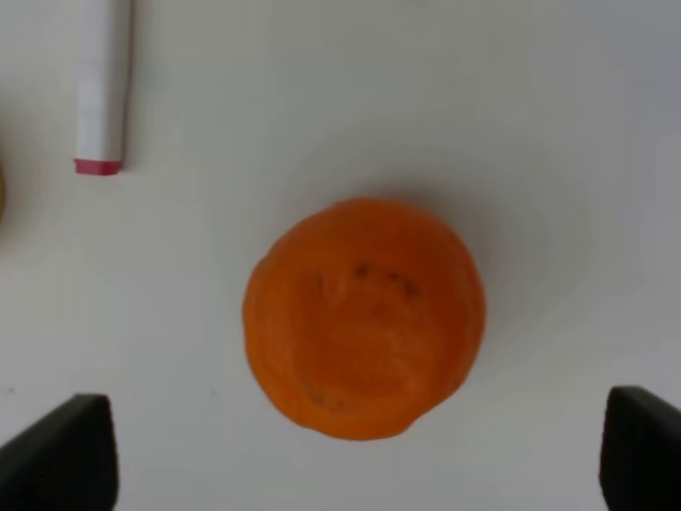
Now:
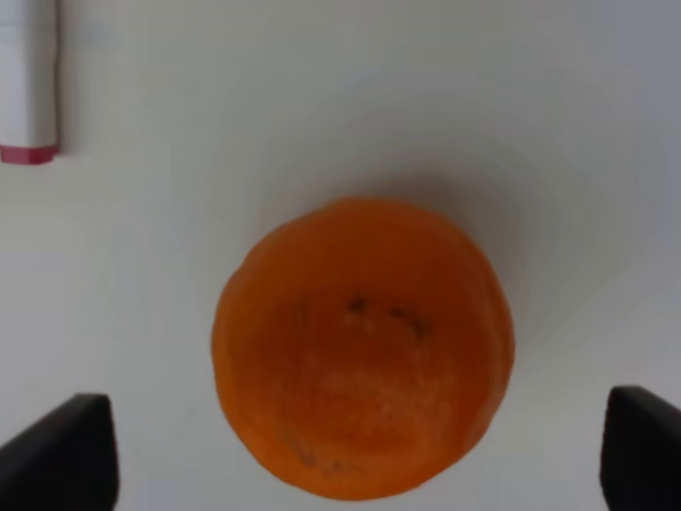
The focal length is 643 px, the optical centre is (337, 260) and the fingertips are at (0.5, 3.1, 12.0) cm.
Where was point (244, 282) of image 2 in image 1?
[271, 262]
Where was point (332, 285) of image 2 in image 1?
[341, 257]
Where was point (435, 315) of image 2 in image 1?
[422, 281]
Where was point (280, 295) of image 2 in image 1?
[299, 266]
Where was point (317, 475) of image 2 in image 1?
[325, 411]
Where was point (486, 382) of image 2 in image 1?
[463, 339]
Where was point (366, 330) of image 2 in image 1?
[367, 292]
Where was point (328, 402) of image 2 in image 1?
[335, 352]
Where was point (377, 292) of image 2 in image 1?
[377, 262]
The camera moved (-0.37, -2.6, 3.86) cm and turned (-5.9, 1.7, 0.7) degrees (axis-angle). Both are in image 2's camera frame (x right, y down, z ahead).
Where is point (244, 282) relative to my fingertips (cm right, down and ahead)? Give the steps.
In image 1: (271, 262)
Lens distortion: small
Without the rotation = (271, 262) rotated by (5.9, -1.7, -0.7) degrees = (251, 196)
Shift in y = 196 - 282 = -86 px
Pixels from centre = 196 - 260 = -64 px
Depth = (focal length * move down - pixels from centre * move ahead) / shift = (643 * (-2.6) - (-64) * 3.86) / (-86) = (-1671.8 - (-247.04)) / (-86) = -1424.76 / (-86) = 16.6 cm
Right of the camera = (x - centre x) * depth / focal length = (244 - 337) * 16.6 / 643 = -2.4 cm
Down from the camera = (y - centre y) * depth / focal length = (282 - 260) * 16.6 / 643 = 0.6 cm
From the fingertips = (right, down, depth) - fingertips = (-2.4, 0.6, 16.6) - (0.5, 3.1, 12.0) = (-2.9, -2.5, 4.6) cm
If I closed now, would that point be between the fingertips? no
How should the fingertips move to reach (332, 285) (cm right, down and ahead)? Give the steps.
In image 1: (341, 257)
Lens distortion: small
Without the rotation = (341, 257) rotated by (5.9, -1.7, -0.7) degrees = (321, 191)
Shift in y = 191 - 285 = -94 px
Pixels from centre = 191 - 260 = -69 px
Depth = (focal length * move down - pixels from centre * move ahead) / shift = (643 * (-2.6) - (-69) * 3.86) / (-94) = (-1671.8 - (-266.34)) / (-94) = -1405.46 / (-94) = 15.0 cm
Right of the camera = (x - centre x) * depth / focal length = (332 - 337) * 15.0 / 643 = -0.1 cm
Down from the camera = (y - centre y) * depth / focal length = (285 - 260) * 15.0 / 643 = 0.6 cm
From the fingertips = (right, down, depth) - fingertips = (-0.1, 0.6, 15.0) - (0.5, 3.1, 12.0) = (-0.6, -2.5, 3.0) cm
If I closed now, would that point be between the fingertips? no
